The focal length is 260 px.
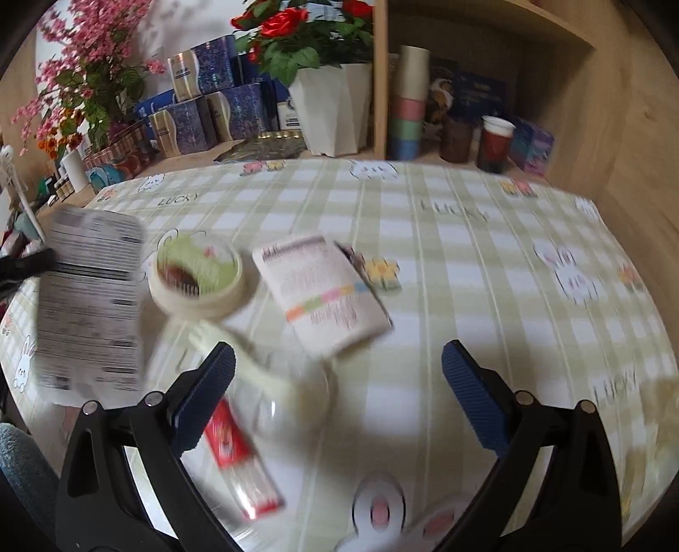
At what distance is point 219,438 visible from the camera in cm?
12.2

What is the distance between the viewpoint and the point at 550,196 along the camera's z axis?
0.342m

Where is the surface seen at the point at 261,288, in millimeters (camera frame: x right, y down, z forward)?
(-68, 14, 219)

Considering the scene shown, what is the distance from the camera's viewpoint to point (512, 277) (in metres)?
0.218

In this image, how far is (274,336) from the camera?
0.612 feet

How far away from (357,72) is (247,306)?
0.417 metres

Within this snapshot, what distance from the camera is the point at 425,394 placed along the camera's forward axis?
0.496ft

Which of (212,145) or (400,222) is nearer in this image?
(400,222)

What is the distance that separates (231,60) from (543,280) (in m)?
0.793

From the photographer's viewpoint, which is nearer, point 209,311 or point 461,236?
point 209,311

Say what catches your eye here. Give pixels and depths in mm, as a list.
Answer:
- folded printed leaflet (323, 293): 179 mm
- pale plastic fork (251, 361): 170 mm
- round cream lid cup (197, 276): 186 mm
- red-and-white packet (240, 459): 116 mm

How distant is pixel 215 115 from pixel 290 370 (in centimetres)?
73.9

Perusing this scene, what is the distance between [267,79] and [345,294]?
0.684 metres

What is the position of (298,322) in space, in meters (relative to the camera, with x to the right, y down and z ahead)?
(-0.027, 0.032, 0.164)

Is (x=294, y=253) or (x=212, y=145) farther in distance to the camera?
(x=212, y=145)

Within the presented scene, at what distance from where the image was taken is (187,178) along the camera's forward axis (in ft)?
1.354

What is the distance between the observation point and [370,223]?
28.1 cm

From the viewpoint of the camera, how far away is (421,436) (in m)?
0.131
